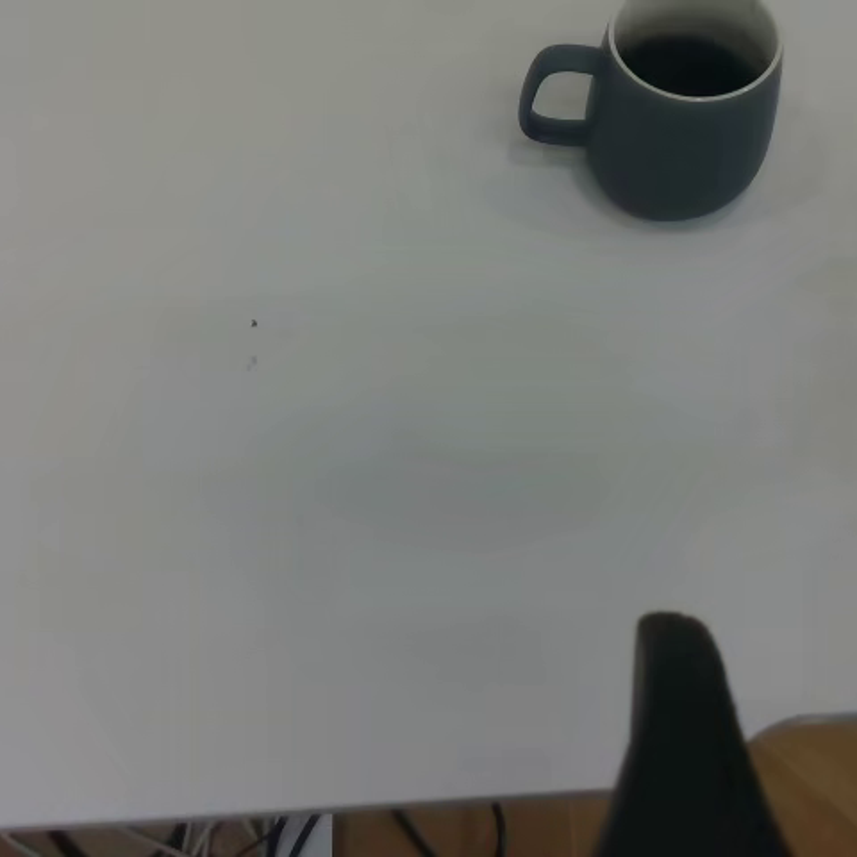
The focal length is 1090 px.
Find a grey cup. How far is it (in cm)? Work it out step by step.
Location: (682, 125)
Endpoints: (518, 111), (775, 111)
Size in the image = 775 - 518 = 257 px
Real size ≈ 13.5 cm
Depth = focal length * real size / size in the image = 1090 * 13.5 / 257 = 57.3 cm
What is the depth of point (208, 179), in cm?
60.7
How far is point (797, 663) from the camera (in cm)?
47.8
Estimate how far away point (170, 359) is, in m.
0.556
